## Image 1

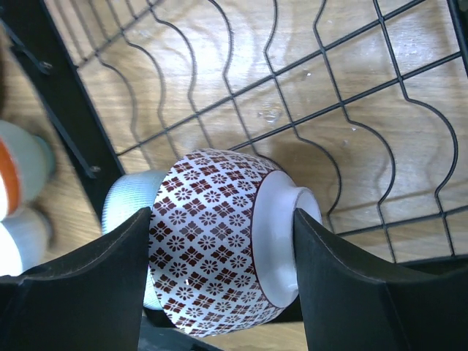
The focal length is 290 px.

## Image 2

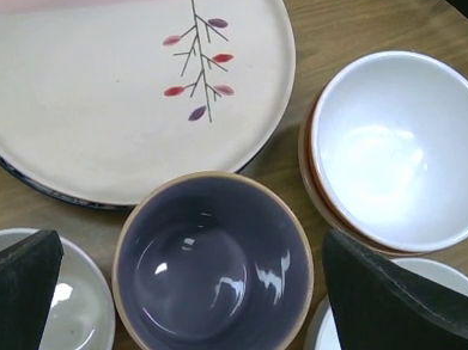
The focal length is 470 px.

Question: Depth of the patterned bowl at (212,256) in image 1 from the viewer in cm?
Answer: 12.7

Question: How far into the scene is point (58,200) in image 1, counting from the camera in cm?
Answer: 38.9

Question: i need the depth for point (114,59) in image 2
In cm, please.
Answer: 29.2

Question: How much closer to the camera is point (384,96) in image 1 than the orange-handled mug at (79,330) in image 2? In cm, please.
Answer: 8.0

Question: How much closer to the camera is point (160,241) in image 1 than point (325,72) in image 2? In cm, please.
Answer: 23.3

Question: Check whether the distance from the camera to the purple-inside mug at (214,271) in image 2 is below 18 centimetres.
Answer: no

